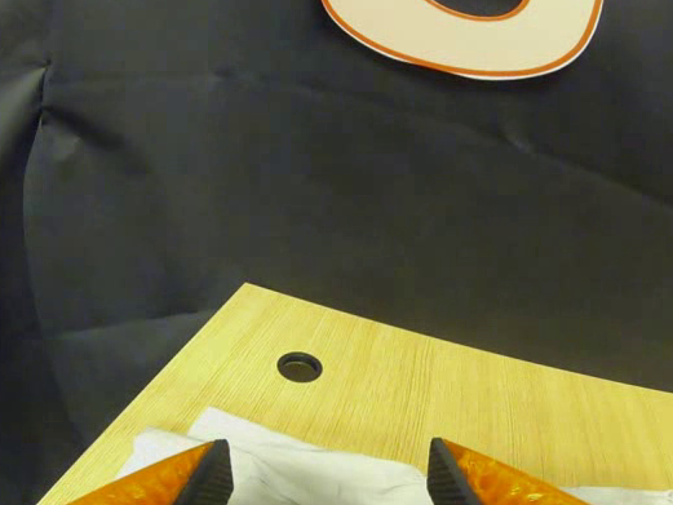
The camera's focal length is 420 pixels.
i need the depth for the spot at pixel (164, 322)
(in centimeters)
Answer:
~60.4 cm
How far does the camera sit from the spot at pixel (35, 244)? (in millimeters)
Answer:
~476 mm
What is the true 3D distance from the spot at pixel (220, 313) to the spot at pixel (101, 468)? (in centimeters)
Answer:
~32.1 cm
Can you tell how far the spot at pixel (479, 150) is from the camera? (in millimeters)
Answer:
~376 mm
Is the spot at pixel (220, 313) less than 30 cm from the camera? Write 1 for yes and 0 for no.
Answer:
0
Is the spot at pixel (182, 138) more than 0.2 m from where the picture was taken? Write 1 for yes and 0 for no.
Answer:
1
